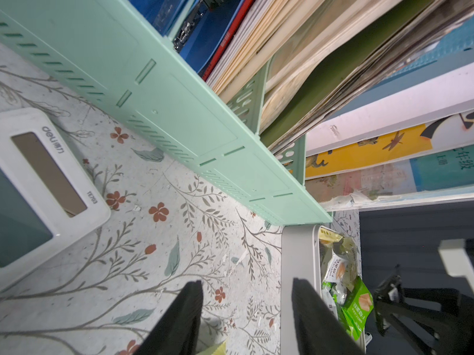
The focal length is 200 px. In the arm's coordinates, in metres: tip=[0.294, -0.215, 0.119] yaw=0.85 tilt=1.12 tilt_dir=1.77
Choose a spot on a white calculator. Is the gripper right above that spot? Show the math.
White calculator: pixel (22, 184)
Where the gripper would land: (141, 274)
Gap right in the image ≈ -0.078 m
Gap up in the image ≈ 0.049 m
Image right, in the arm's axes = (cos(yaw), sin(yaw)) = (cos(0.85), sin(0.85)) = (0.660, 0.751)
Image up, in the arm's axes = (-sin(yaw), cos(yaw)) = (-0.751, 0.660)
Move = gap right × image right + gap up × image up = -0.078 × (0.660, 0.751) + 0.049 × (-0.751, 0.660) = (-0.088, -0.026) m
Goal = tip + move = (0.294, -0.215) + (-0.088, -0.026) = (0.206, -0.241) m
Length of the move = √((-0.088)² + (-0.026)²) = 0.092 m
Lined up (within 0.02 m)? 0.092 ≥ 0.02, so no
